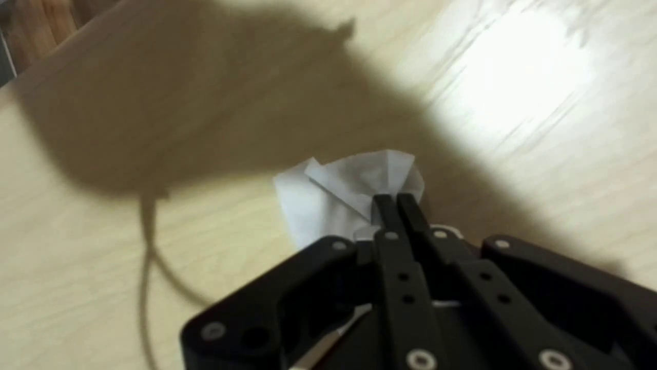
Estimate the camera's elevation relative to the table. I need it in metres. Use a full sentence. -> The camera is 0.174 metres above the table.
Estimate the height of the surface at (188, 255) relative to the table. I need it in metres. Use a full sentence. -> The surface at (188, 255) is 0.000 metres above the table.
